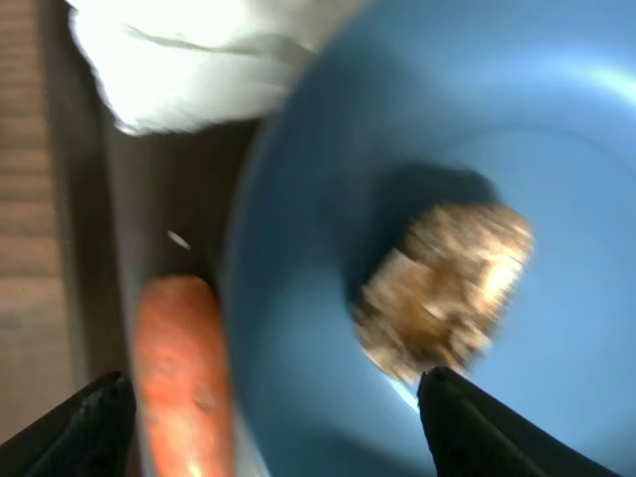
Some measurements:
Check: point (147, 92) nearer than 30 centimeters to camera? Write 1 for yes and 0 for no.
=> 1
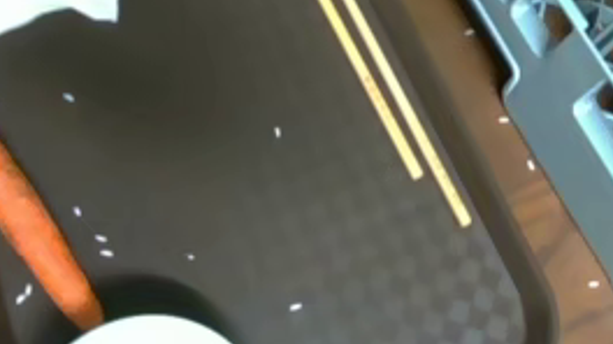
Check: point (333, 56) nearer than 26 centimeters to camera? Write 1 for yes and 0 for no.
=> 0
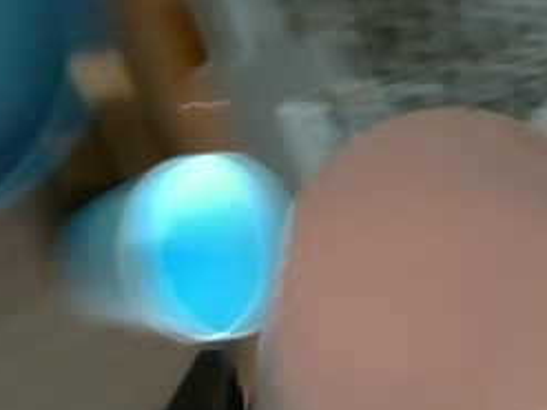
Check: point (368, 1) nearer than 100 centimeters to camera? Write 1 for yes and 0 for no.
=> 1
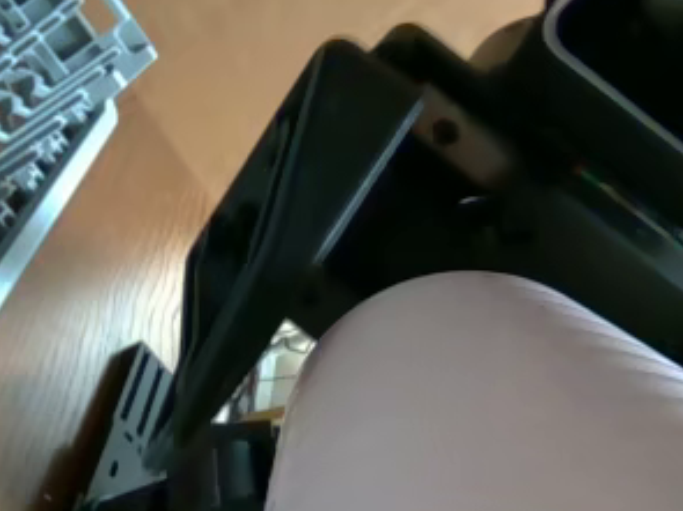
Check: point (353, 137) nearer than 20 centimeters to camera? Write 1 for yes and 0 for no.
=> 1
